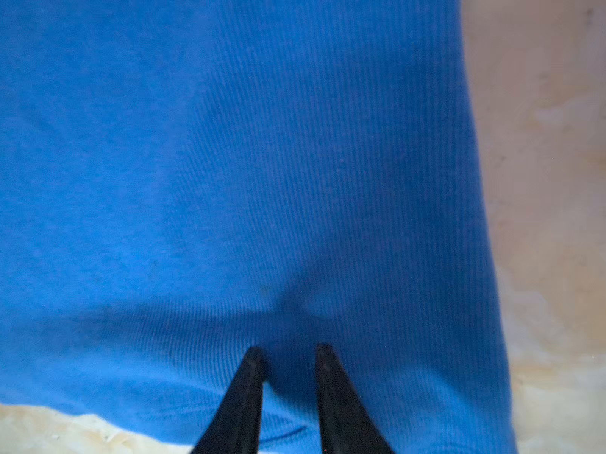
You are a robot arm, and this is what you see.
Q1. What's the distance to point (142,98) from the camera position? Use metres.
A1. Looks like 0.081 metres.

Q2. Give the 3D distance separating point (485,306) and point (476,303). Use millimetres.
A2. I get 3 millimetres.

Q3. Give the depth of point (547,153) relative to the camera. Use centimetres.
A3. Its depth is about 7.7 centimetres.

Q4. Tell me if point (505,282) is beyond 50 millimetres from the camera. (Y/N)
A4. Y.

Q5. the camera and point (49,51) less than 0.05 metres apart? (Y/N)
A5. N.

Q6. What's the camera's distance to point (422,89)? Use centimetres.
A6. Somewhere near 7.3 centimetres.

